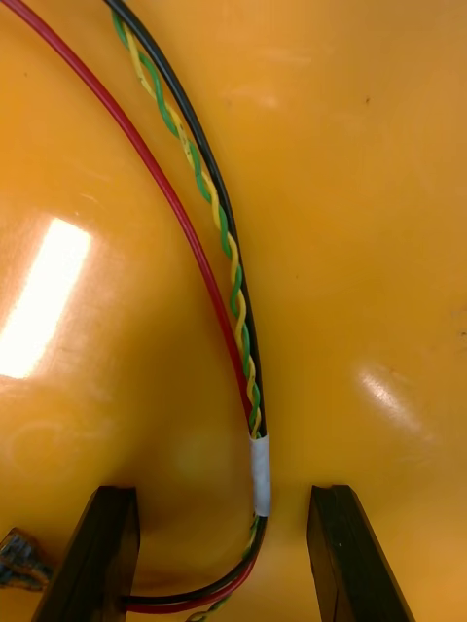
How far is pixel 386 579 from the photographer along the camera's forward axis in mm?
74

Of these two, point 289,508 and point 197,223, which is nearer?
point 197,223

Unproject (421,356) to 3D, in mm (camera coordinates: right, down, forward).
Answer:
(42, 10, 82)

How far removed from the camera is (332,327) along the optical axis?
0.08 m

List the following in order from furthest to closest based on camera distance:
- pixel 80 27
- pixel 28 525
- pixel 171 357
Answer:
pixel 28 525 > pixel 171 357 > pixel 80 27

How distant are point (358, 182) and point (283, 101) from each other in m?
0.02

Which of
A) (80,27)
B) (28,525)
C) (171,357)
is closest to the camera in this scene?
(80,27)

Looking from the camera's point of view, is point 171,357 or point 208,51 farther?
point 171,357

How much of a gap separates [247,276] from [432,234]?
0.04 m

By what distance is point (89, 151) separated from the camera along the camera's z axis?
0.07 meters

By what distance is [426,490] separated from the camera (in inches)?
3.86

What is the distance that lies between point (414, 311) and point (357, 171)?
1.22 inches

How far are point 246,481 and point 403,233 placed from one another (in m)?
0.07

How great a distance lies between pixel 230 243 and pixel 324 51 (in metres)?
0.03

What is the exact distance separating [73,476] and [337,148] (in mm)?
95

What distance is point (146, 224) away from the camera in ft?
0.23

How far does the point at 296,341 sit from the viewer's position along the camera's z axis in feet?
0.27

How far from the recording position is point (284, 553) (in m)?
0.11

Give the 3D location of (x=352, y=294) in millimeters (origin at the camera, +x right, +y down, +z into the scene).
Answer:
(25, -3, 77)

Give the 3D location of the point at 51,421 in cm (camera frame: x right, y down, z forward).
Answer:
(-4.1, 2.6, 8.9)

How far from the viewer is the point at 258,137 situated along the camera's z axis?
6.5cm

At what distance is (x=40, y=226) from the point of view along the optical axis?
7.1cm
